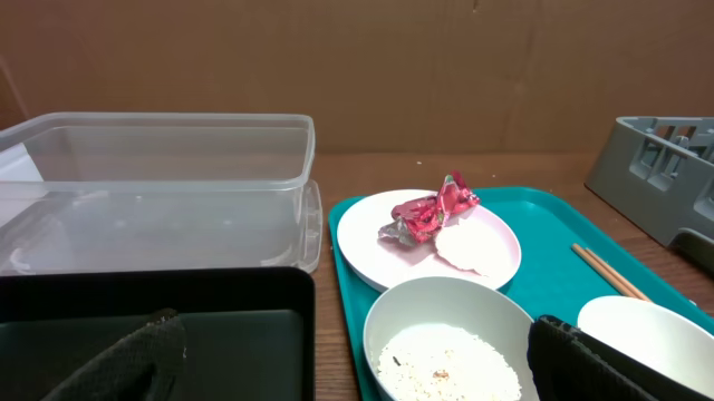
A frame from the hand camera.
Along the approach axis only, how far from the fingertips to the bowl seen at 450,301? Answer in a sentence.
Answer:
The forward distance from the fingertips along the approach axis to the bowl seen at 450,301 is 15cm.
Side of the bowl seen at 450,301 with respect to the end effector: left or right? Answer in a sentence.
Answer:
The bowl seen at 450,301 is positioned to the gripper's right.
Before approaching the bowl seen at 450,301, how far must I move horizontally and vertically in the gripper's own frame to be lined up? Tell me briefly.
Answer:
Move the gripper 7cm to the right and 13cm down.
